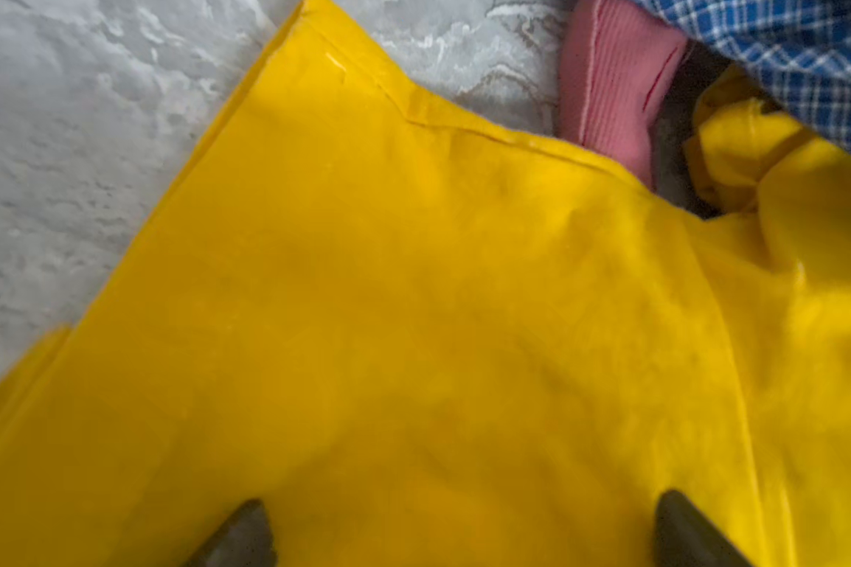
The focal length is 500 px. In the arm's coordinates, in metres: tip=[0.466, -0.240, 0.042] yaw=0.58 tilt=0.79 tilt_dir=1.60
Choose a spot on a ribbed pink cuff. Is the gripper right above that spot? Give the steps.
Ribbed pink cuff: at (617, 90)
Spot straight below the gripper: (449, 518)
Error right in the picture ≈ 0.051 m
Error up in the picture ≈ 0.094 m
Picture right, in the arm's axes = (cos(yaw), sin(yaw)) = (cos(0.58), sin(0.58)) = (0.836, 0.548)
Picture up, in the arm's axes = (-sin(yaw), cos(yaw)) = (-0.548, 0.836)
Move = error right * picture right + error up * picture up = 0.051 * (0.836, 0.548) + 0.094 * (-0.548, 0.836) = (-0.009, 0.107) m
Goal = tip + move = (0.466, -0.240) + (-0.009, 0.107) = (0.457, -0.133) m
Length of the move = sqrt((-0.009)^2 + 0.107^2) = 0.107 m
Lined up (within 0.02 m)? 0.107 >= 0.02, so no
